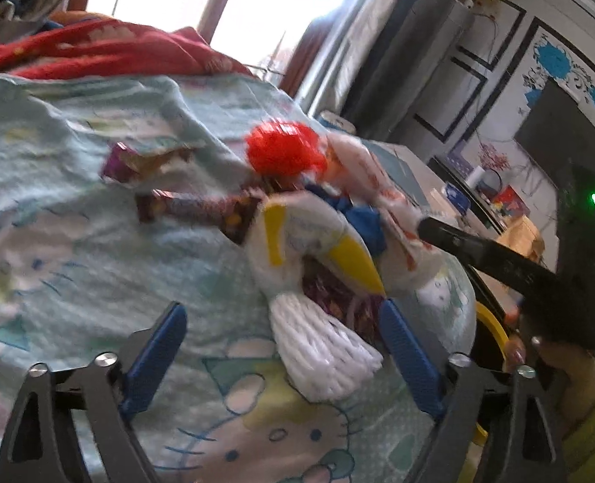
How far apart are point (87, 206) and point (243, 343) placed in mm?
134

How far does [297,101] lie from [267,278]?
210.2 cm

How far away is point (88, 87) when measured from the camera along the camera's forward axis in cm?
20.9

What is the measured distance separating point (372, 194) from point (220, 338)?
176mm

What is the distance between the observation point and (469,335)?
0.795 feet

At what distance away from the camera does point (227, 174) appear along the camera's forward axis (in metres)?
0.225

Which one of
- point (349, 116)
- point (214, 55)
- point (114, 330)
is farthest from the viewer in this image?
point (349, 116)

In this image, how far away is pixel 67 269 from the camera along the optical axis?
0.110 metres

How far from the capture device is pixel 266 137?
0.576 feet

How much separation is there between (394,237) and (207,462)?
19.8 cm

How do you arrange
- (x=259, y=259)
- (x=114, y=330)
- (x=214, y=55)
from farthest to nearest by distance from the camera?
1. (x=214, y=55)
2. (x=259, y=259)
3. (x=114, y=330)

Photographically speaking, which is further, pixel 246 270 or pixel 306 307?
pixel 246 270

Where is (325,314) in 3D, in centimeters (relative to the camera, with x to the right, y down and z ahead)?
(1.5, 3.9, 13.9)

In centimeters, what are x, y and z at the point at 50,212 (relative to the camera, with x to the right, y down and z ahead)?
(-15.8, -1.8, 11.7)

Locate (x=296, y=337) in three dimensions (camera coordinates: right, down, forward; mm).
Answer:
(0, 47, 126)

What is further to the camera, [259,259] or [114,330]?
[259,259]

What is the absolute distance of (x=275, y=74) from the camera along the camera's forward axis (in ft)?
5.794

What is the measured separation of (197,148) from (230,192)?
6.1 cm

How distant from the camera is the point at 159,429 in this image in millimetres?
87

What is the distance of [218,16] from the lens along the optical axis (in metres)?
1.094

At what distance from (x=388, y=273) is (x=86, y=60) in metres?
0.460

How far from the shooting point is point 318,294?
6.62 inches
